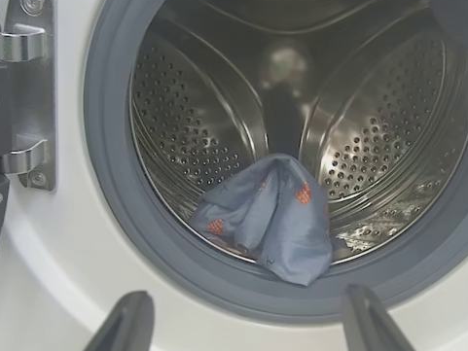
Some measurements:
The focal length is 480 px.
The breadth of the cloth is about 13.2 centimeters.
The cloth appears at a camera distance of 46.3 centimeters.
